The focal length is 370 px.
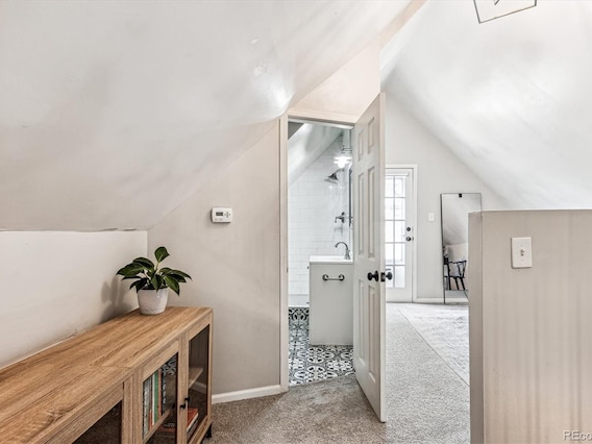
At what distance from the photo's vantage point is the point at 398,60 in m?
4.85

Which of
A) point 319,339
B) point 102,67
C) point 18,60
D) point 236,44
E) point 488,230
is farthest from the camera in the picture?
point 319,339

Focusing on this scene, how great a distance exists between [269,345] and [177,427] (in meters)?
0.96

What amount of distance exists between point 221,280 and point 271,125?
3.43 ft

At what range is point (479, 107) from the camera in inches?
165

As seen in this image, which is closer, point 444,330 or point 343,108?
point 343,108

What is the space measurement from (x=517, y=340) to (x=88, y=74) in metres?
1.65

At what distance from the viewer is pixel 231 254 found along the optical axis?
240cm

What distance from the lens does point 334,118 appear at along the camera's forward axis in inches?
109

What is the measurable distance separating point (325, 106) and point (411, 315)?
317 centimetres

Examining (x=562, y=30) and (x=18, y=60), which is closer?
(x=18, y=60)

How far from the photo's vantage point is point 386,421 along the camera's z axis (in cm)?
217

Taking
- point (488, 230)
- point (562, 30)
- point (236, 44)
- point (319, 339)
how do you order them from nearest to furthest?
point (236, 44) → point (488, 230) → point (562, 30) → point (319, 339)

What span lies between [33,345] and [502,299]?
1.75 metres

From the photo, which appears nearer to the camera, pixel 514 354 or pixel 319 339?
pixel 514 354

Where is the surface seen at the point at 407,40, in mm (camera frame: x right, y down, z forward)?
(1290, -2115, 4336)

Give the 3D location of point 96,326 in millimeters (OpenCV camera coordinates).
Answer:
(-885, 464, 1657)

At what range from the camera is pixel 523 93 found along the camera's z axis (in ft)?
11.5

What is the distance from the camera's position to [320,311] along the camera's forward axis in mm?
3538

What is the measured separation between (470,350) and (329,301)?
198cm

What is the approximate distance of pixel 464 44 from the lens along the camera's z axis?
363 centimetres

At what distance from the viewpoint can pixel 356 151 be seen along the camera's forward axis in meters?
2.76

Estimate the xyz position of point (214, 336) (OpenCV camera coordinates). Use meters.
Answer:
(-0.52, 0.73, 2.38)
